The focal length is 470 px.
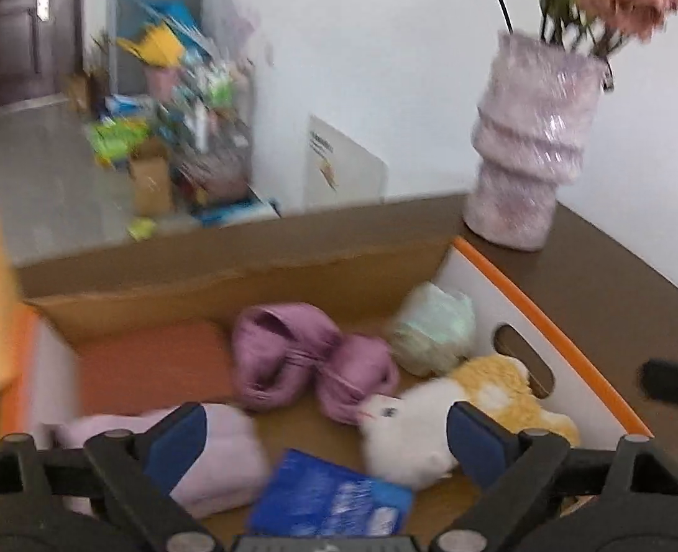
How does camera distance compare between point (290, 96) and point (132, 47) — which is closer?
point (290, 96)

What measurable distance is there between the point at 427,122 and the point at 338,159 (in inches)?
15.75

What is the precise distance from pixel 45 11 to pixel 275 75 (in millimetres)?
3168

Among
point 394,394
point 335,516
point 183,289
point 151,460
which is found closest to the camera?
point 151,460

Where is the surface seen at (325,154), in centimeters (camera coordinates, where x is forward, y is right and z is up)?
(137.6, -4.0, 36.8)

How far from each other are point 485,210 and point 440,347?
27.0cm

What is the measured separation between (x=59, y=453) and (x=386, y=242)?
43.2 cm

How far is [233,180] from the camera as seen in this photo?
6.573ft

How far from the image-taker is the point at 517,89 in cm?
42.8

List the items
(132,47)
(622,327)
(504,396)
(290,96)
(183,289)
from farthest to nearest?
(132,47)
(290,96)
(622,327)
(183,289)
(504,396)

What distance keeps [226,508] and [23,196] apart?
251.0 cm

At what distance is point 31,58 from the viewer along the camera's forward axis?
3.17 metres

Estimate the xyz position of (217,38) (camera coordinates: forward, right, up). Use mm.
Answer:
(2173, -634, 1256)

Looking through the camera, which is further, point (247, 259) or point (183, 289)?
point (247, 259)

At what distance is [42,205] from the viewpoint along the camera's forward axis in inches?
78.79

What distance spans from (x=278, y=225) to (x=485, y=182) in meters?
0.24

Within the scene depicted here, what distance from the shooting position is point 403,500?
22.2 centimetres

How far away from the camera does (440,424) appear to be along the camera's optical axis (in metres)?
0.24

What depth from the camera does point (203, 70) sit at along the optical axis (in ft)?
5.62

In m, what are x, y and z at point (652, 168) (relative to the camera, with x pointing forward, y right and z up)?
(0.525, 0.432, 0.151)

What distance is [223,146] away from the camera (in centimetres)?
191.4

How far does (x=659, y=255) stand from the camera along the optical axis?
54.3 centimetres

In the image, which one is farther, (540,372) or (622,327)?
(622,327)
